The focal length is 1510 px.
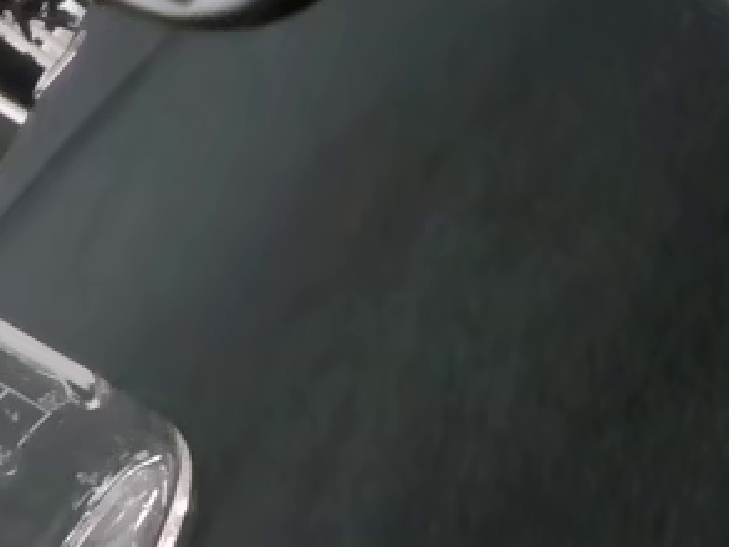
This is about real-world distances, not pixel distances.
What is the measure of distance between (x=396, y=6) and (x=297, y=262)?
2.77 inches

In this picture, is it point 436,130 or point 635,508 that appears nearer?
point 635,508

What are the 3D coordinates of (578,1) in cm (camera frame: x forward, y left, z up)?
(22.9, -3.2, 4.1)

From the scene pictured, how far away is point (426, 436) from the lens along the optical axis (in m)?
0.188

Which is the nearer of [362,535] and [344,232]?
[362,535]

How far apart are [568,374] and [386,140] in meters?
0.110

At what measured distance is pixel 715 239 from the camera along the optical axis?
0.514ft

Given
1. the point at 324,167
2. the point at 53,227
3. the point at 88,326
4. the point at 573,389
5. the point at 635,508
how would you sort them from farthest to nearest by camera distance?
the point at 53,227 → the point at 88,326 → the point at 324,167 → the point at 573,389 → the point at 635,508

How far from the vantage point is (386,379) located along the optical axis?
208 millimetres

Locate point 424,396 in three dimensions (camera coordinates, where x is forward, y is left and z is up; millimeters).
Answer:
(195, -8, -16)

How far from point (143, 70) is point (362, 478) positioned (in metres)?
0.366

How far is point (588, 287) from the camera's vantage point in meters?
0.174

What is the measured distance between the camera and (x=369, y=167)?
0.269m

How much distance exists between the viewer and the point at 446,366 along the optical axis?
7.65 inches

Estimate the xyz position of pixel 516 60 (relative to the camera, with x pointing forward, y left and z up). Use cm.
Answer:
(23.7, -2.4, 3.3)

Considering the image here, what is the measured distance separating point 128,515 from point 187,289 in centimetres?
9.1

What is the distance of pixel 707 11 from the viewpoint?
19.0 cm

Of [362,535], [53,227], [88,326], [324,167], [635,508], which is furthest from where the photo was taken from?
[53,227]

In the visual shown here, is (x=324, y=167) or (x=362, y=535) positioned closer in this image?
(x=362, y=535)

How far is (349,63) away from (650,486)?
0.192m

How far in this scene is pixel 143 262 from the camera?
0.376 m

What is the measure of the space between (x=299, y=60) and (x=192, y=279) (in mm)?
64

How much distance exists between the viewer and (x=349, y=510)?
7.64 inches
